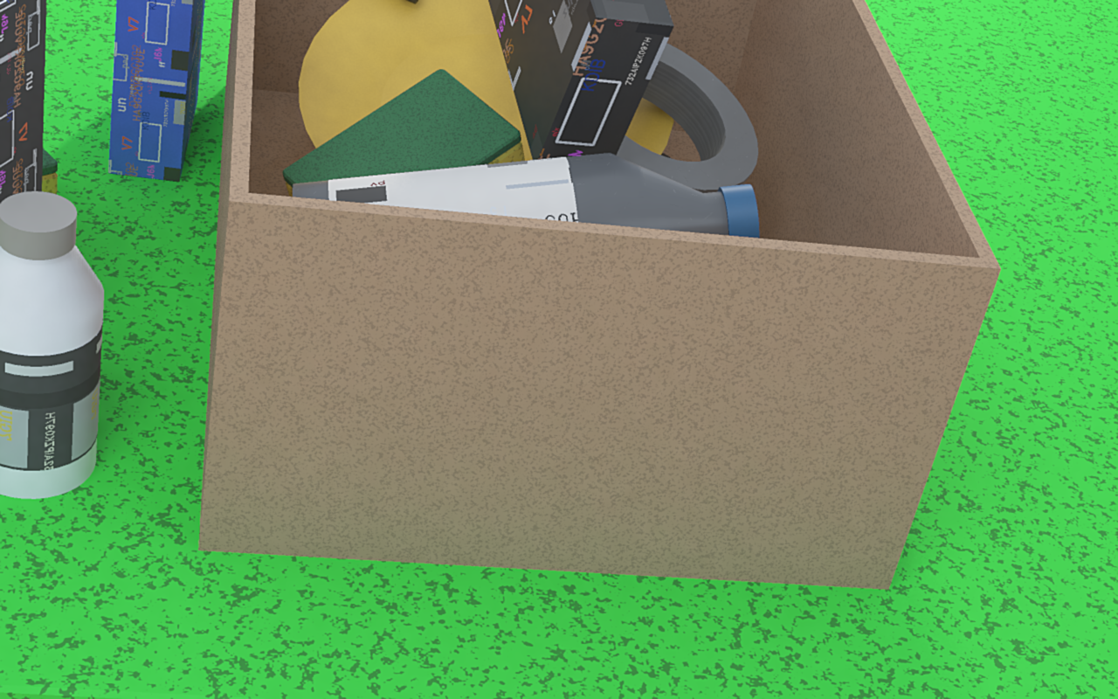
**How far is the bottle at pixel 46,349 from where the picture was taken? Tell me briefly.**
The camera is 31.5 inches from the bottle at pixel 46,349.

**Could you estimate how far the point at 505,204 is from the camera? Tell me briefly.**
Somewhere near 33.0 inches.

**From the camera, how far is the point at 386,459? Tell me briefly.**
I'd say 32.1 inches.

**Tell me how far it is between the point at 505,204 and the bottle at pixel 46,349. Tell me briefly.**
approx 7.6 inches

**From this vantage point, how far off is the point at 198,432? Tell me briefly.**
Approximately 35.3 inches.

